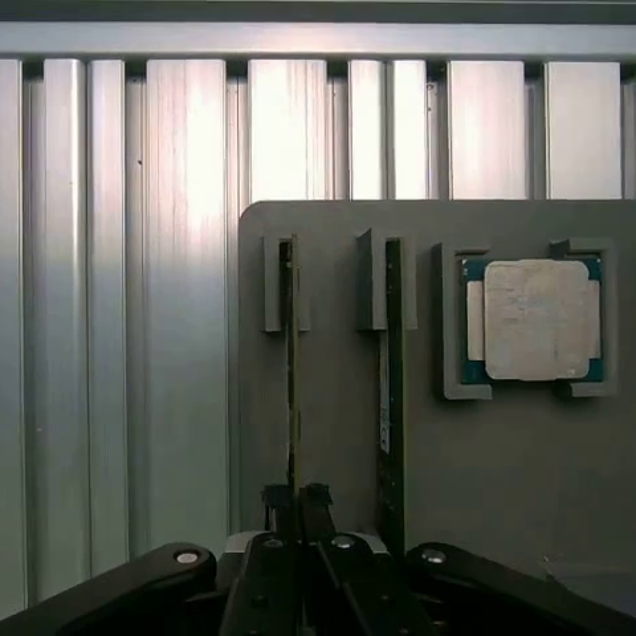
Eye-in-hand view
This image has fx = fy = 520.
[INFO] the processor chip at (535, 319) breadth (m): 0.04
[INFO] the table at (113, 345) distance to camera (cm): 20
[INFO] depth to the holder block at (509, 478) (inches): 8
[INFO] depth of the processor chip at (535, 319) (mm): 185
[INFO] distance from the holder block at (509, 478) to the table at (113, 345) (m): 0.16
